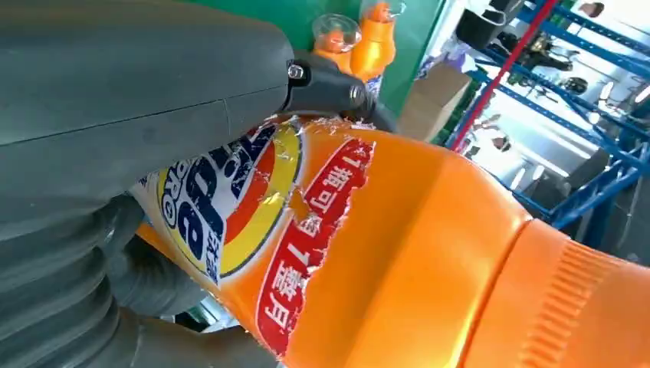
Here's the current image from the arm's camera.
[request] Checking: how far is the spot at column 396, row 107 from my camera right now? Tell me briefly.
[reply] Estimated at 89.0 cm.
